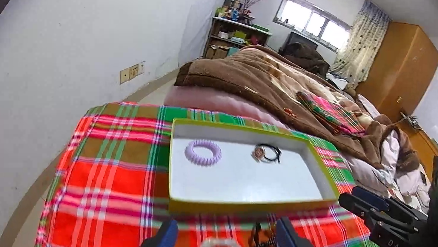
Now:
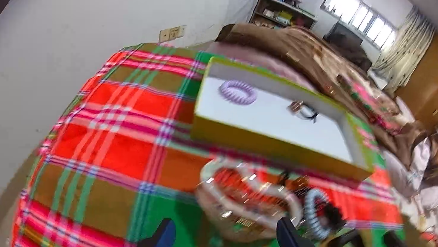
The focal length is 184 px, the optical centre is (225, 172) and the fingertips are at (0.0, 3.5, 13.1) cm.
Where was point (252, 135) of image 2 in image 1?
[224, 205]
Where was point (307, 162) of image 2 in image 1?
[276, 209]
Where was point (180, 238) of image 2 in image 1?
out of view
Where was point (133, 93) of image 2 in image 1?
[108, 172]
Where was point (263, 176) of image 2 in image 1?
[238, 235]
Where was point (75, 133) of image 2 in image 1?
[65, 221]
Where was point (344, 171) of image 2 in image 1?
[311, 206]
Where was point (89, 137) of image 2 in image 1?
[80, 226]
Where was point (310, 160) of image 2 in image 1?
[279, 207]
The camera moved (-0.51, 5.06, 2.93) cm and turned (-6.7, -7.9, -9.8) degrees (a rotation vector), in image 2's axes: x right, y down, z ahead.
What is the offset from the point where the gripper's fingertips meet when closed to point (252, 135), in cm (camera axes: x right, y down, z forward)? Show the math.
In image 1: (224, 205)
Lens distortion: small
Without the rotation = (224, 205) rotated by (6.7, 7.9, 9.8) degrees = (245, 185)
Parallax in y = 185 - 135 = 50 px
Pixels from centre = 185 - 172 = 13 px
Depth = (focal length * move down - pixels from centre * move ahead) / parallax = (184 * 5.06 - 13 * 2.93) / 50 = (931.04 - 38.09) / 50 = 892.95 / 50 = 17.9 cm
Right of the camera = (x - centre x) * depth / focal length = (252 - 225) * 17.9 / 184 = 2.6 cm
Down from the camera = (y - centre y) * depth / focal length = (135 - 172) * 17.9 / 184 = -3.6 cm
From the fingertips = (right, down, depth) - fingertips = (2.6, -3.6, 17.9) - (0.0, 3.5, 13.1) = (2.6, -7.1, 4.8) cm
If I closed now, would that point be between the fingertips? no
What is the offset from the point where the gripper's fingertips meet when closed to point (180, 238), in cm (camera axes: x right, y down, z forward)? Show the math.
In image 1: out of view, so can't triangulate
Depth by eye: about 13.8 cm
Right of the camera: about -3.6 cm
Down from the camera: about 5.3 cm
From the fingertips = (right, down, depth) - fingertips = (-3.6, 5.3, 13.8) - (0.0, 3.5, 13.1) = (-3.6, 1.8, 0.7) cm
If I closed now, would that point be between the fingertips? no
